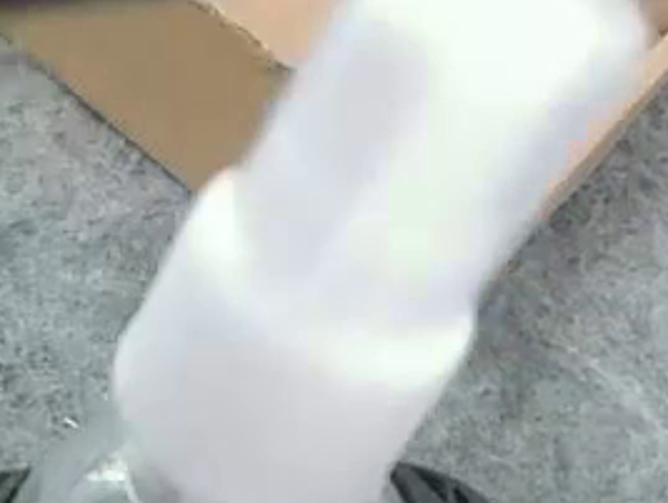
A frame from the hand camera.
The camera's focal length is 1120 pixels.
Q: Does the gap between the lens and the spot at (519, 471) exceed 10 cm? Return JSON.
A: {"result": true}
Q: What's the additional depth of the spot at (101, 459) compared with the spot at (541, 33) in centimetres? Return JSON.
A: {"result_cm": 3.3}
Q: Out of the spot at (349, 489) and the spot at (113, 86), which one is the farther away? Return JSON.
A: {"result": "spot at (113, 86)"}
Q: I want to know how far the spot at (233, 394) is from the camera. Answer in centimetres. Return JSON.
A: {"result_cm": 9.5}
